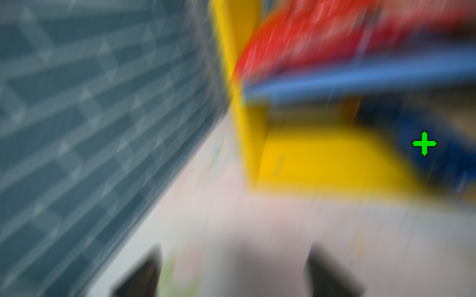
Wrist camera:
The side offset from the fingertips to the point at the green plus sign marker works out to 215 mm right.
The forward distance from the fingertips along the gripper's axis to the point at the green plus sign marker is 109 mm.
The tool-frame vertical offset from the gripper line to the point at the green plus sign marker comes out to 23 mm up.
